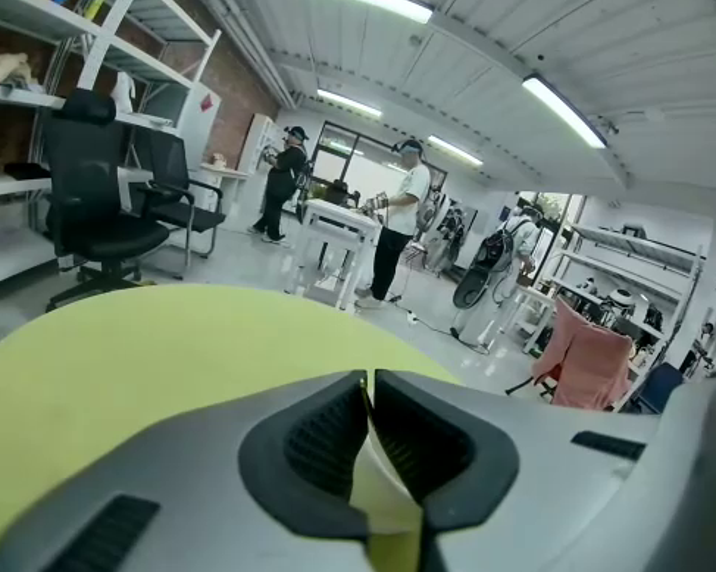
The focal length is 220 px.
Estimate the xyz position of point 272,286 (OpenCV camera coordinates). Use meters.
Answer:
(-0.835, 0.008, 2.125)

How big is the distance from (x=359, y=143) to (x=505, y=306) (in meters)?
4.765

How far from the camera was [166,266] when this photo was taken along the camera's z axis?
165.5 centimetres

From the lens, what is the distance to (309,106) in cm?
446.4

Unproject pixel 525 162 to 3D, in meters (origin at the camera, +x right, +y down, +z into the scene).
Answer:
(3.671, -2.659, 3.668)

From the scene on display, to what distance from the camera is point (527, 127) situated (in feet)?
8.183

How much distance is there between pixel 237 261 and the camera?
2.314m

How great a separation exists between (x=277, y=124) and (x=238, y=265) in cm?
462.5

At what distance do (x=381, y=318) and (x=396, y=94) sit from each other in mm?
4034

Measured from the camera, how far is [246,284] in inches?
77.37

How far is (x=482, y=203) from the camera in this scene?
4.992 meters

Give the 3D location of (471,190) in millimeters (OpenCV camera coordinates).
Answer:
(2905, -2432, 4967)

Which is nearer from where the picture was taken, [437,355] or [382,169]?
[437,355]

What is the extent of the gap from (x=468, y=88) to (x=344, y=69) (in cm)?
226.2

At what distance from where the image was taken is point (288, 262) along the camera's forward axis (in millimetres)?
2812

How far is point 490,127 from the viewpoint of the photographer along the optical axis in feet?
10.168

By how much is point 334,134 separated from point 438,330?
5.015 m

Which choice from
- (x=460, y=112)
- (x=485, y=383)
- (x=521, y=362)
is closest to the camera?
(x=485, y=383)

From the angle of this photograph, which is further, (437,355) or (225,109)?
(225,109)

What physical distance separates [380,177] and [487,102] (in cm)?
294.3

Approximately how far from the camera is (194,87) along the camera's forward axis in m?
1.395

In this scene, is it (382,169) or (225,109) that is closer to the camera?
(225,109)

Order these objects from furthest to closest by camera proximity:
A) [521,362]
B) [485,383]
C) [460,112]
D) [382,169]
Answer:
[382,169] → [460,112] → [521,362] → [485,383]
